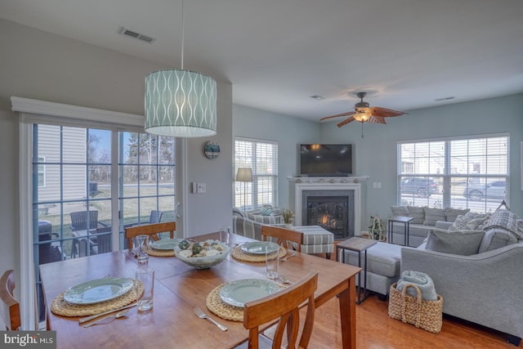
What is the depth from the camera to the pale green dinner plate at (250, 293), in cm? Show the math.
Edges: (222, 301), (270, 280)
Actual size across the line of sight ~ 25.7 cm
Size in pixels = sqrt((270 - 222)**2 + (301 - 280)**2) = 52 px
Focal length ~ 260 px
Distance = focal length * actual size / size in pixels = 260 * 25.7 / 52 = 128.5 cm
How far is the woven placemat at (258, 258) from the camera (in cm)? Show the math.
Edges: (230, 253), (286, 254)
Actual size across the line of sight ~ 38.4 cm
Size in pixels = sqrt((286 - 230)**2 + (254 - 253)**2) = 56 px
Distance = focal length * actual size / size in pixels = 260 * 38.4 / 56 = 178.3 cm
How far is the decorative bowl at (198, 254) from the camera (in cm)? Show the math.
Edges: (174, 252), (229, 252)
Actual size across the line of sight ~ 33.1 cm
Size in pixels = 229 - 174 = 55 px
Distance = focal length * actual size / size in pixels = 260 * 33.1 / 55 = 156.5 cm
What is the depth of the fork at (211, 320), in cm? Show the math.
Edges: (194, 309), (225, 331)
Actual size across the line of sight ~ 15.8 cm
Size in pixels = sqrt((225 - 194)**2 + (331 - 309)**2) = 38 px
Distance = focal length * actual size / size in pixels = 260 * 15.8 / 38 = 108.1 cm
